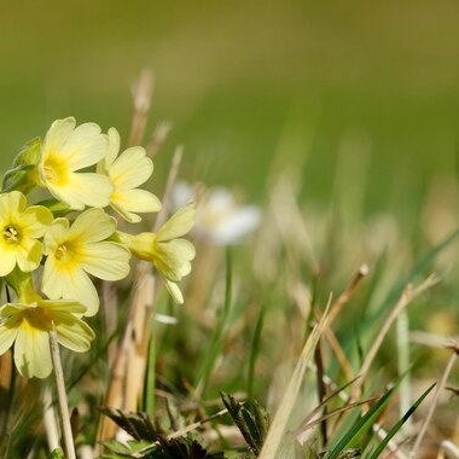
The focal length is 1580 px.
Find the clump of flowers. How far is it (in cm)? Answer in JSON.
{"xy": [71, 238], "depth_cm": 34.6}
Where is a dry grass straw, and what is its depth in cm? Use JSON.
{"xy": [135, 330], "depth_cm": 43.1}
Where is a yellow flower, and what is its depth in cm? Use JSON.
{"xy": [36, 333], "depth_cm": 34.9}
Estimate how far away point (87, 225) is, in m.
0.344
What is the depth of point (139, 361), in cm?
42.4
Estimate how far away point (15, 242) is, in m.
0.348
